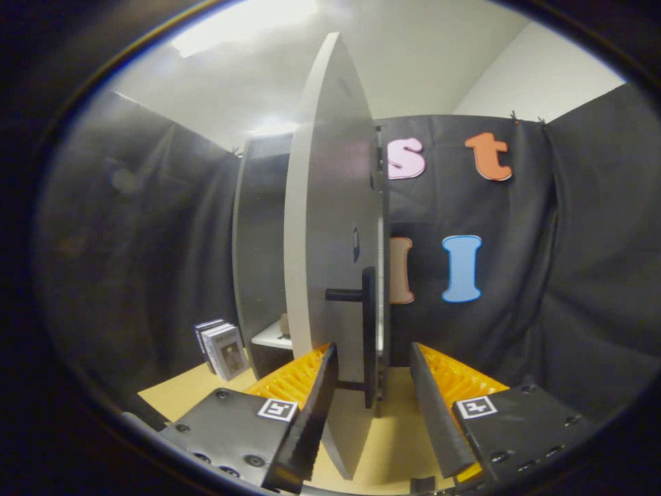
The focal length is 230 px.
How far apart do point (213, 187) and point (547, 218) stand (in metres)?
1.540

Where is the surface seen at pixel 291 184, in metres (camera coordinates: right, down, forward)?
(-0.028, -0.049, 0.146)

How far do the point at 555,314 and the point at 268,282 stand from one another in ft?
3.489

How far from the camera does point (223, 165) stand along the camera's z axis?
1.080 metres

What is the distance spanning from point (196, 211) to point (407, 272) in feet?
3.356

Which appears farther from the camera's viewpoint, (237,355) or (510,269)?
(237,355)

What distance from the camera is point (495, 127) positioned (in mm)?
627

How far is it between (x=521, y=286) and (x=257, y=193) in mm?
996

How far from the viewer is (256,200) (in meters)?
0.599

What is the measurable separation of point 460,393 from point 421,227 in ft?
2.685

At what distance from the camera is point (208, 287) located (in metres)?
1.001

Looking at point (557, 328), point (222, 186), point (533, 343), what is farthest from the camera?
point (222, 186)

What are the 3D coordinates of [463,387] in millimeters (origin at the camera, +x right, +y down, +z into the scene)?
(57, 75, 71)

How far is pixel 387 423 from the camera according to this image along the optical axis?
0.456 meters

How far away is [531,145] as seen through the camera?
0.553 meters

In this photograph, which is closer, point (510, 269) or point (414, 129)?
point (510, 269)

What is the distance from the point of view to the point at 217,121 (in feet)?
3.507

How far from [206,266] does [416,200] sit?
1026 mm

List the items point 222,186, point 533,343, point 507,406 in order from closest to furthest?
point 507,406 < point 533,343 < point 222,186

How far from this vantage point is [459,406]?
2.09 inches

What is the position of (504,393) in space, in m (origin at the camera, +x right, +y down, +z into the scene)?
(0.064, 0.068, 0.050)

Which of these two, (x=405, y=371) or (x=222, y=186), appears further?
(x=222, y=186)

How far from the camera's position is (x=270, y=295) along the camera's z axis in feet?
2.196
